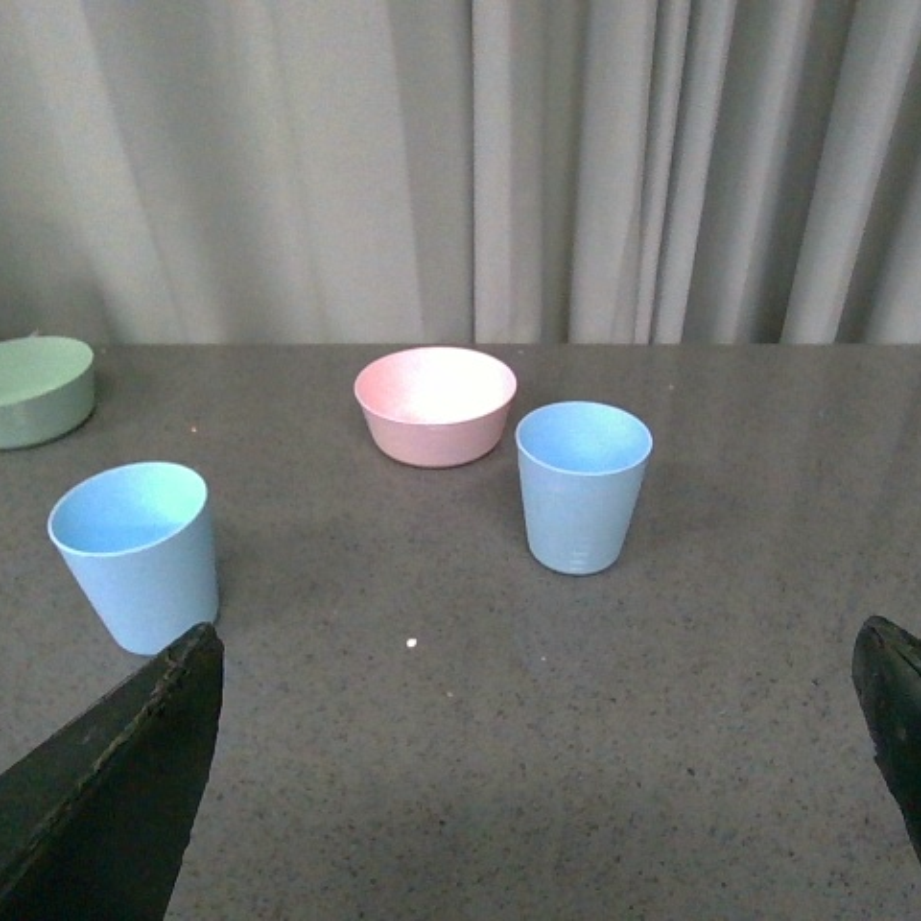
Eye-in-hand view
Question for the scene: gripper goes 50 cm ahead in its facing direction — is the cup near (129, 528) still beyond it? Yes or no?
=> no
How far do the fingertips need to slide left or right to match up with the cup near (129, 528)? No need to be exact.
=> 0.20 m left
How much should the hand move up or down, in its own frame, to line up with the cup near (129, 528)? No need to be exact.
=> 0.17 m down
